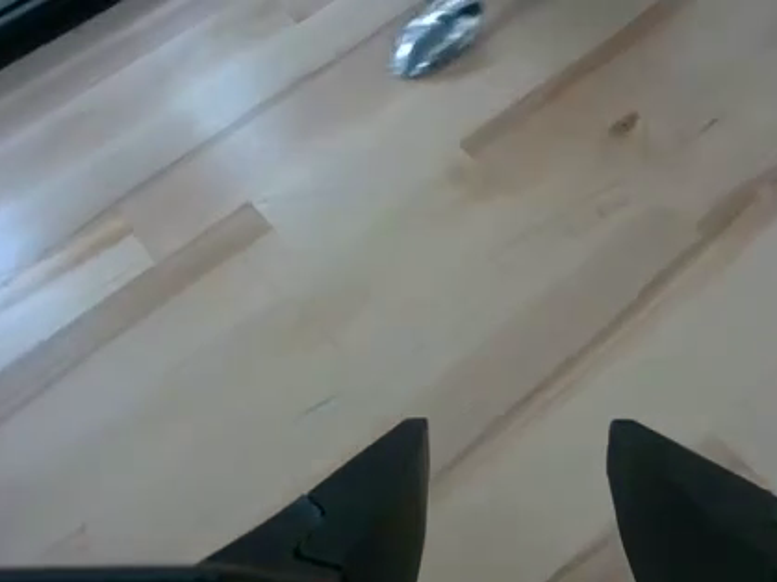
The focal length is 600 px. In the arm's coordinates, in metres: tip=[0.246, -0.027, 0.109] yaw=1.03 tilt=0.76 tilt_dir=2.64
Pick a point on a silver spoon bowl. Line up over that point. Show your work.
Silver spoon bowl: at (436, 37)
Where the gripper would land: (507, 525)
Gap right in the picture ≈ -0.031 m
Gap up in the picture ≈ 0.242 m
Picture right, in the arm's axes = (cos(yaw), sin(yaw)) = (cos(1.03), sin(1.03)) = (0.515, 0.857)
Picture up, in the arm's axes = (-sin(yaw), cos(yaw)) = (-0.857, 0.515)
Move = gap right · picture right + gap up · picture up = -0.031 · (0.515, 0.857) + 0.242 · (-0.857, 0.515) = (-0.223, 0.098) m
Target = tip + move = (0.246, -0.027) + (-0.223, 0.098) = (0.023, 0.071) m
Length of the move = √((-0.223)² + 0.098²) = 0.244 m
Lined up already (within 0.02 m)? 0.244 ≥ 0.02, so no
